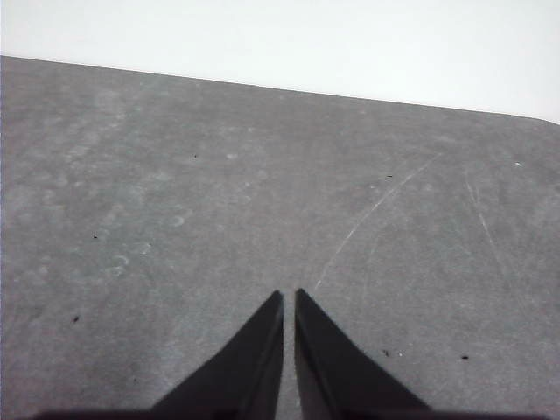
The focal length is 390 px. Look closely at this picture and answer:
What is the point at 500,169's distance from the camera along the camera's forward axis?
20.52 inches

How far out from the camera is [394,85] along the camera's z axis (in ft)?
2.26

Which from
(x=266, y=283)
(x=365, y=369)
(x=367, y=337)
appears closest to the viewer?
(x=365, y=369)

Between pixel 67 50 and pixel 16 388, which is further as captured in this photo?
pixel 67 50

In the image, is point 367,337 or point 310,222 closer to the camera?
point 367,337

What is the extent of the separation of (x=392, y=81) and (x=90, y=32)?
504 mm

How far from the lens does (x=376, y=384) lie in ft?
0.24

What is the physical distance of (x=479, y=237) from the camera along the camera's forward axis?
0.38m

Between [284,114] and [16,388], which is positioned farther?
[284,114]

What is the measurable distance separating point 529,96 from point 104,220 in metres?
0.72

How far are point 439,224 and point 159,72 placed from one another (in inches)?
20.66

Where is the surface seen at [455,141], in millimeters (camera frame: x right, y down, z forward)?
(249, -100, 585)

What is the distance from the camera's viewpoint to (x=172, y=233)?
32.9 centimetres

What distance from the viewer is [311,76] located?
679 millimetres

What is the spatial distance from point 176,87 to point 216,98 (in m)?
0.07

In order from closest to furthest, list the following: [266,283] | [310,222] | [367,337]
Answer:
[367,337] → [266,283] → [310,222]

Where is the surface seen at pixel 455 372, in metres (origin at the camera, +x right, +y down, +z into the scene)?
(0.106, 0.103, 0.249)

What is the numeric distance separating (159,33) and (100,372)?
0.57 metres

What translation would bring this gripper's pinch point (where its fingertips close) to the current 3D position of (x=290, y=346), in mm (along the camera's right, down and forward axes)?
(1, 58, 126)

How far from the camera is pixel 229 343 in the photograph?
8.9 centimetres

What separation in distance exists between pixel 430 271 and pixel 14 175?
15.13 inches

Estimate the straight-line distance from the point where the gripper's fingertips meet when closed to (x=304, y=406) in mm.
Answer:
29

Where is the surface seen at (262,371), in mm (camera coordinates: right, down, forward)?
(-5, 33, 81)

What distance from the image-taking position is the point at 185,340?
24.4 cm

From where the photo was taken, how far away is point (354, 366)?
7.9 cm

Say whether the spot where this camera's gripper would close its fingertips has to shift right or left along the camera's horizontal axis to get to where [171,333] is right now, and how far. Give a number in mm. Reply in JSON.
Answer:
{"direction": "left", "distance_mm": 73}

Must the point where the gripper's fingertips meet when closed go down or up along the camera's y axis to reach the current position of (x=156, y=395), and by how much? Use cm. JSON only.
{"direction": "down", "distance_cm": 7.1}
